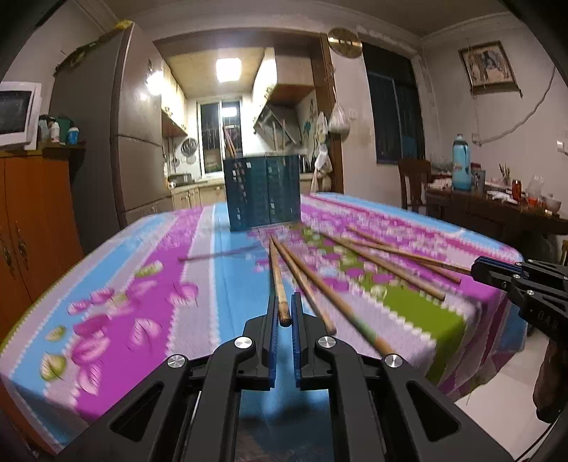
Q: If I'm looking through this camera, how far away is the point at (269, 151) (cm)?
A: ~338.7 centimetres.
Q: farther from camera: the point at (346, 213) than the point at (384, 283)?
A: Yes.
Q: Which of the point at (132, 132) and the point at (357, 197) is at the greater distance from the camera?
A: The point at (357, 197).
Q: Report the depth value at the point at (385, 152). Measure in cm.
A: ~175.0 centimetres.
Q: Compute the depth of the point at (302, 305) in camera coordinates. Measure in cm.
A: ~17.9 centimetres.
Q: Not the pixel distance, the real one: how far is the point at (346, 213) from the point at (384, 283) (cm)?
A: ~33.1 centimetres.
